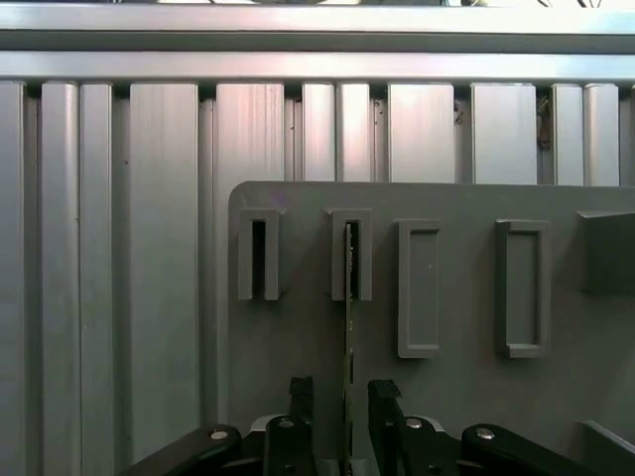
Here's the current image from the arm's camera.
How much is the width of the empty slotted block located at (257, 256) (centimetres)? Around 1.6 cm, I'd say.
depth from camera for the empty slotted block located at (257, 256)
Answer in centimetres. Roughly 15.6 cm.
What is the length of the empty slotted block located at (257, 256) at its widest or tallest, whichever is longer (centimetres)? It measures roughly 3.4 cm.
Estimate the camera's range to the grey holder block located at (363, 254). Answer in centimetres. Looks like 15.4 cm.
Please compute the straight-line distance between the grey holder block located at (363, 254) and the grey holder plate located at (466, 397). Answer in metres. The distance is about 0.084 m.
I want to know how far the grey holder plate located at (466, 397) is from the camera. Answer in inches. Somewhere near 6.9 in.
